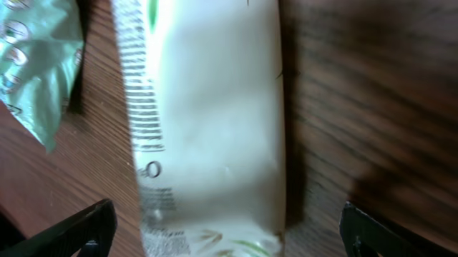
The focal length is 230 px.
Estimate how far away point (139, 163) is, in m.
0.08
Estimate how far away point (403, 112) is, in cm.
8.2
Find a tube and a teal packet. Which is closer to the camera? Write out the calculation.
Tube: at (199, 45), depth ≈ 6.9 cm
Teal packet: at (41, 42), depth ≈ 13.2 cm
Comparison: 6.9 < 13.2
Answer: tube
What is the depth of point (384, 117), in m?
0.09
